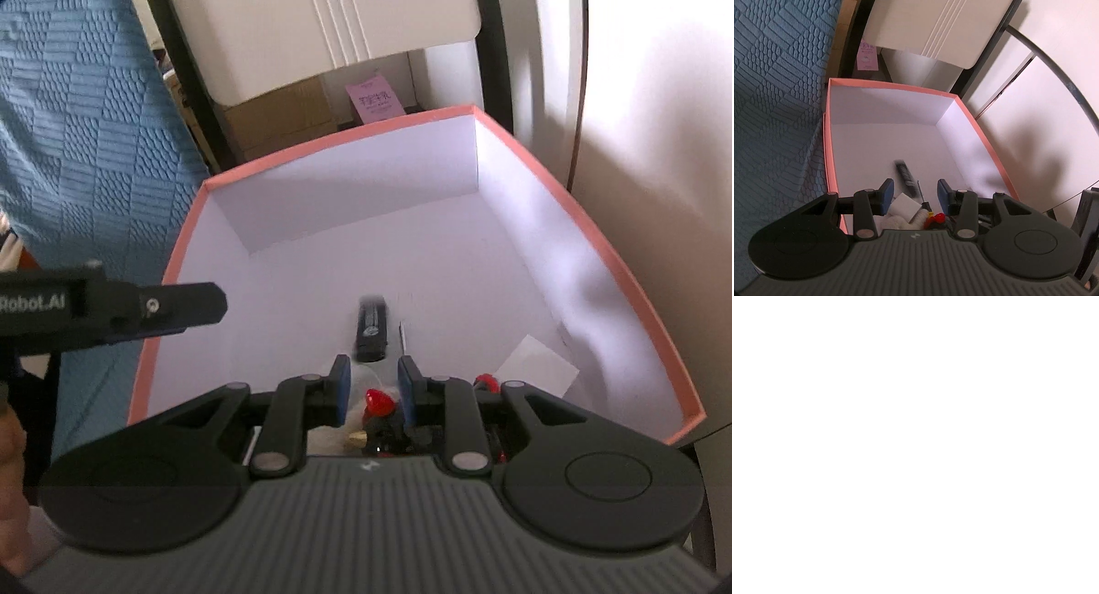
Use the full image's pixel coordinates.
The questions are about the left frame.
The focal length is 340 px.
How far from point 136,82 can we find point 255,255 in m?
0.235

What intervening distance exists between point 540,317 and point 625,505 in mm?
246

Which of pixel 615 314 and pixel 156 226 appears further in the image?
pixel 156 226

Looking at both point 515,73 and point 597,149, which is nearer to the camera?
point 597,149

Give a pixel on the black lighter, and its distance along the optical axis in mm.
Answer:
(373,327), 267 mm

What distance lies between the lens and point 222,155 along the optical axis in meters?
0.304

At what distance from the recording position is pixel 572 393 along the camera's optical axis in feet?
0.708

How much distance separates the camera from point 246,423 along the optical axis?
79 millimetres

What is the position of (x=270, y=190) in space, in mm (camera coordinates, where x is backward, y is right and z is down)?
(-314, -100, -96)

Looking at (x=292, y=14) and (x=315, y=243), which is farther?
(x=315, y=243)

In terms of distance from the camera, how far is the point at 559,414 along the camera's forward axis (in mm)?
71

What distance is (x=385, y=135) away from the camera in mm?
287

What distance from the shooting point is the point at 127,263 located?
1.228ft

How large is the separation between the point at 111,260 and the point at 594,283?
21.16 inches

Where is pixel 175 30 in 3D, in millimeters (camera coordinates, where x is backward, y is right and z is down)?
(-199, -176, -232)

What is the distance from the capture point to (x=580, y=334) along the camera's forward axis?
0.223 m

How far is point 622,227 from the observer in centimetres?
29.4

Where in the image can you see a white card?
(535,365)

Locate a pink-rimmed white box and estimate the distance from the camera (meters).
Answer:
[595,255], 0.178 meters

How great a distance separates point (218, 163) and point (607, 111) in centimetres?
40.6
